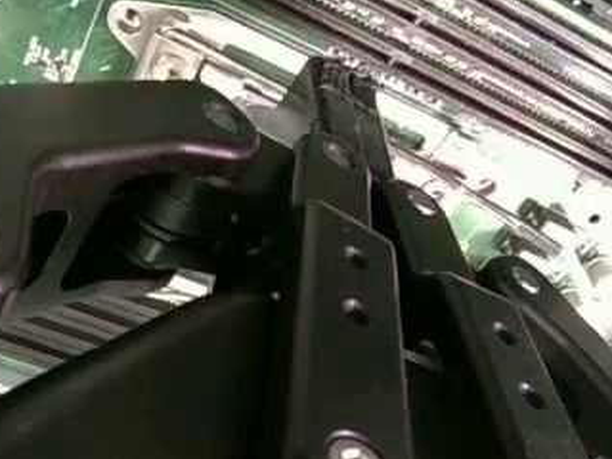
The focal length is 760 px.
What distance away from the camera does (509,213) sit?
197 mm

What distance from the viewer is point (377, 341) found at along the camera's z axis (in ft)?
0.284

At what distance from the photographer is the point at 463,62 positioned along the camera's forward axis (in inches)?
6.72

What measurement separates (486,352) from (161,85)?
63 mm

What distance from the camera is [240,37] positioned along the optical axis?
0.164 m

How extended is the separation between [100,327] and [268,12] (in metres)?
0.103

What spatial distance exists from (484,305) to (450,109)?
8.3 cm

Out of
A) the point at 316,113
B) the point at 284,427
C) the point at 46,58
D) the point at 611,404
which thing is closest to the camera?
the point at 284,427

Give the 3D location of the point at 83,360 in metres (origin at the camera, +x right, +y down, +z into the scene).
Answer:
(-0.022, 0.013, 0.074)

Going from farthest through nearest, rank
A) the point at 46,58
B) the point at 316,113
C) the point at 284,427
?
the point at 46,58 > the point at 316,113 > the point at 284,427

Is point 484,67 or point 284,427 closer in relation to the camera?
point 284,427

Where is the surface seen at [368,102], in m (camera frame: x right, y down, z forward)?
(0.013, -0.026, 0.157)

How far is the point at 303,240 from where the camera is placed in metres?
0.098

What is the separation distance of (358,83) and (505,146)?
0.151ft

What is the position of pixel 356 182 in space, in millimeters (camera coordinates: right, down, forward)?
(8, -8, 124)

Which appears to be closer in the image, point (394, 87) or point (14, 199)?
point (14, 199)

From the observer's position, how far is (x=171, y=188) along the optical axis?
0.113m

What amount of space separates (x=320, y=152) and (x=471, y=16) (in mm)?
61

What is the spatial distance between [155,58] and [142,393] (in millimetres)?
106

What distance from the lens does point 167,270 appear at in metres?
0.118

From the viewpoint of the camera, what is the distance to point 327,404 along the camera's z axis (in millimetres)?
73

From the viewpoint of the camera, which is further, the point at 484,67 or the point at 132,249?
the point at 484,67

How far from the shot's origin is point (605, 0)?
0.160m
